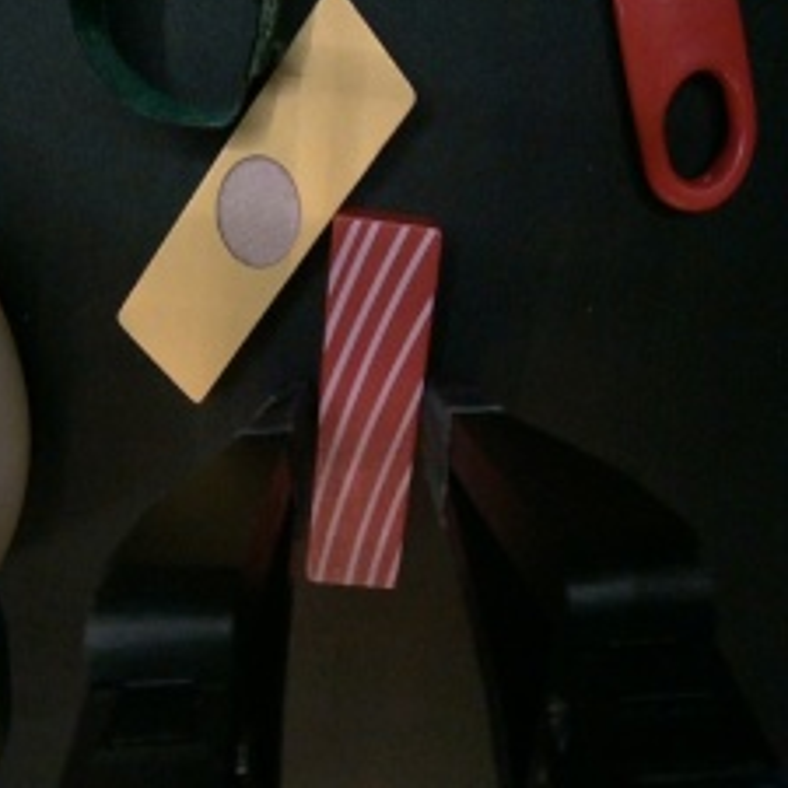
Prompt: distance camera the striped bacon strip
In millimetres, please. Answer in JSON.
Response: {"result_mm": 126}

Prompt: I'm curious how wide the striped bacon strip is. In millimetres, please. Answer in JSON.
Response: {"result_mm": 24}

